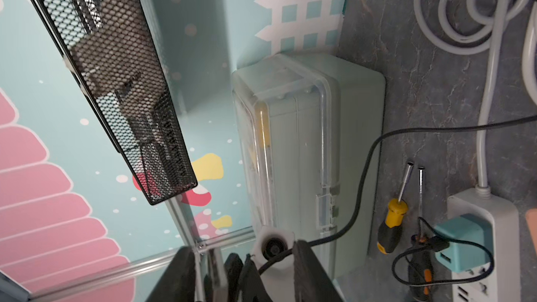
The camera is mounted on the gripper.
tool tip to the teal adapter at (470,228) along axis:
12 cm
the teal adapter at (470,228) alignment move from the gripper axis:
Right: 23 cm, then down: 11 cm
